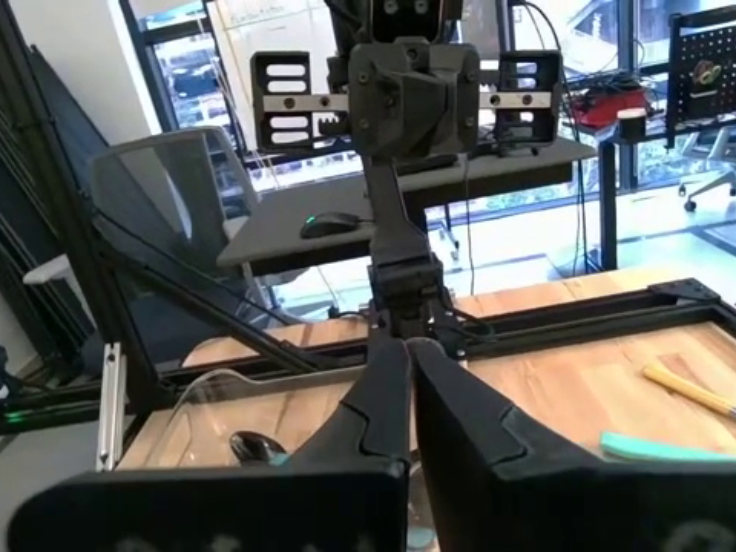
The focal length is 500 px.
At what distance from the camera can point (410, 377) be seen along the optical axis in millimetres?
86

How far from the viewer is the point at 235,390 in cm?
59.7

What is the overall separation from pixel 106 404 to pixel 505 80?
0.566 metres

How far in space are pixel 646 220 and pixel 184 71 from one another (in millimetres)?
3114

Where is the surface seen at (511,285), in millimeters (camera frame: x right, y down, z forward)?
(749, 51, 2587)

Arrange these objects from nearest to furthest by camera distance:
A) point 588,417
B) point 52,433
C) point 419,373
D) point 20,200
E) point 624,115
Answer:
point 419,373
point 588,417
point 52,433
point 624,115
point 20,200

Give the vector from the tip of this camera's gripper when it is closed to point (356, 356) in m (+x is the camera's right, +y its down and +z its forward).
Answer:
(-0.026, 0.087, 0.546)

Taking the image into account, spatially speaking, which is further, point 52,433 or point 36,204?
point 36,204

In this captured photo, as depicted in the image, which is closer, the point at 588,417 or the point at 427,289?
the point at 588,417

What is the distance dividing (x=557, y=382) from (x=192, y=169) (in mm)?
1687

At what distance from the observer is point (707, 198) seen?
3.239 m

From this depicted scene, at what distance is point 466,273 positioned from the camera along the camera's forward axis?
283.6 cm

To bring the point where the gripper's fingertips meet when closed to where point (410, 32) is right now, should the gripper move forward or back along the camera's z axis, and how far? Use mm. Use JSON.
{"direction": "forward", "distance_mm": 208}

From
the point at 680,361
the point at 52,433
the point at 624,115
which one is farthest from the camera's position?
the point at 624,115

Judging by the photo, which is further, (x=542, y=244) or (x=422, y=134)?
(x=542, y=244)

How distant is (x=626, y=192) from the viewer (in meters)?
3.509

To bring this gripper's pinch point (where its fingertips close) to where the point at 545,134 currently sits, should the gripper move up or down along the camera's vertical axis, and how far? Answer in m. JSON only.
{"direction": "up", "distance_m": 0.109}

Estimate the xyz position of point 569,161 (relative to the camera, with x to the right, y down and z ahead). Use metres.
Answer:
(0.384, -0.218, 0.939)

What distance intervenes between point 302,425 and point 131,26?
334.4 centimetres

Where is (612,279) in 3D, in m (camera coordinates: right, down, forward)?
(0.361, 0.006, 0.727)

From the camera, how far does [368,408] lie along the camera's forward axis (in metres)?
0.072

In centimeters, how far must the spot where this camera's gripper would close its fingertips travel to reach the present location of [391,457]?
5.1

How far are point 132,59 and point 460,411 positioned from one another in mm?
3550

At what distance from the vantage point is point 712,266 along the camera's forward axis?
2.428m

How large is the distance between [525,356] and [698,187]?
132.27 inches

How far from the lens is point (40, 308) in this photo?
100.52 inches

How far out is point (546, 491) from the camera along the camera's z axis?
47 mm
